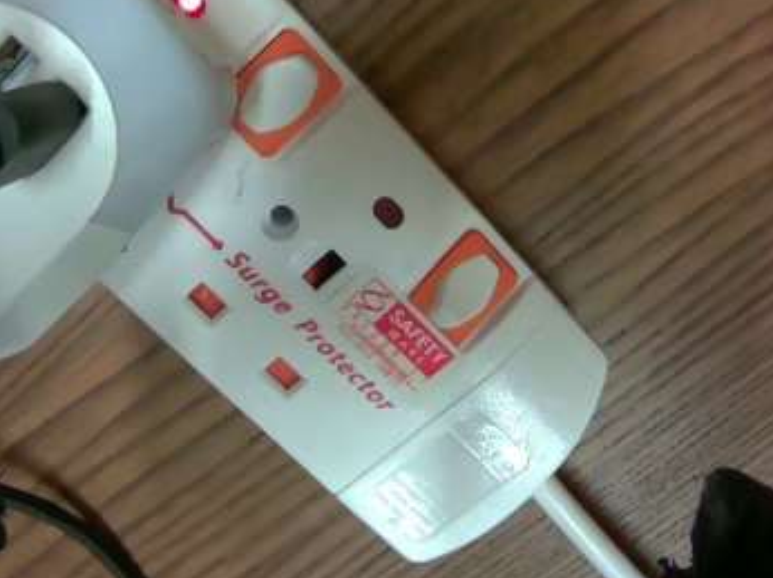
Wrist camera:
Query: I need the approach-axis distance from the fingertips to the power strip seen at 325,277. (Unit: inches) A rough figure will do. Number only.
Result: 2
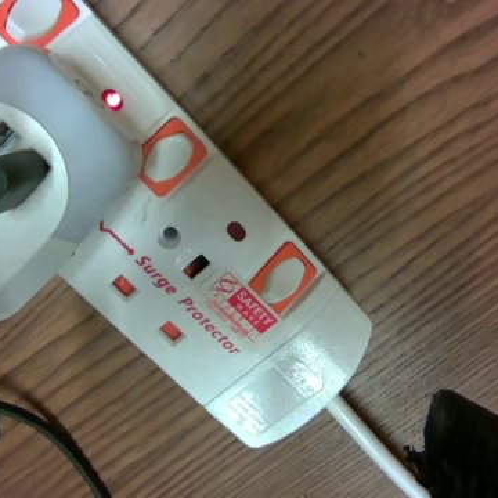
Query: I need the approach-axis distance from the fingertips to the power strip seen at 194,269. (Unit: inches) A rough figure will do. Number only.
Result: 2
